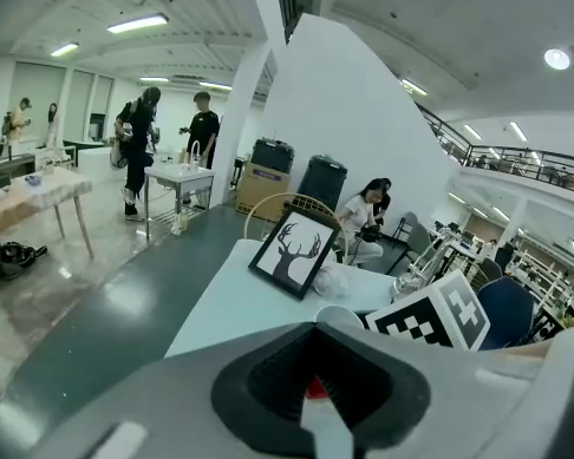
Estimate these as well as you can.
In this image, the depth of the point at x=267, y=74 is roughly 2.6 metres.
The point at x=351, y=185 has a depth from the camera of 2.9 metres.
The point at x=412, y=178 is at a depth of 2.8 metres.
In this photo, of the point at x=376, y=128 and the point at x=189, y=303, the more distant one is the point at x=376, y=128.
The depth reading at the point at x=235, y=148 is 2.3 metres.
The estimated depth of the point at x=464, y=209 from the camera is 3.5 metres.
